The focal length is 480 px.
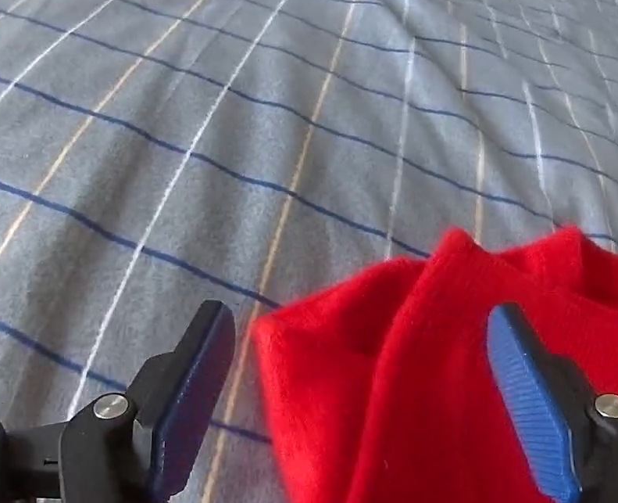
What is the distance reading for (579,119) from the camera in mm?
321

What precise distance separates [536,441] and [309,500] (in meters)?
0.076

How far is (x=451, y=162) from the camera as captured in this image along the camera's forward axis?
258 mm

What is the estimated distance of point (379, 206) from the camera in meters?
0.226

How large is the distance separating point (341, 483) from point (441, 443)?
40 millimetres

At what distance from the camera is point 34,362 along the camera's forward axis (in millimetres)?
141

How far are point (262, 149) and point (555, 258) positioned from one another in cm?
15.1

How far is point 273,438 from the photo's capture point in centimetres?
15.4

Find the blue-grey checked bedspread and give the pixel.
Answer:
(207, 55)

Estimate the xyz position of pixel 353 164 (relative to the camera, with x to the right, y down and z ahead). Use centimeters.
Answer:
(2.2, -4.3, 23.5)

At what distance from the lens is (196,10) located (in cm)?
27.1

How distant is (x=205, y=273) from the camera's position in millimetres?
179

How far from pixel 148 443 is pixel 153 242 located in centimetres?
11.5

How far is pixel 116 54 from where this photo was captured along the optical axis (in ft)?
0.743

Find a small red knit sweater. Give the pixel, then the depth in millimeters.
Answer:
(442,447), 150 millimeters

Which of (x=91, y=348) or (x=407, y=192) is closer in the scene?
(x=91, y=348)

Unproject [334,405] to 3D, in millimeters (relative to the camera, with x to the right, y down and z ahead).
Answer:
(7, 49, 148)

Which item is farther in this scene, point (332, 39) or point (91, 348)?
point (332, 39)

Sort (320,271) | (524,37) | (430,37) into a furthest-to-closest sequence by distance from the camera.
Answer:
1. (524,37)
2. (430,37)
3. (320,271)
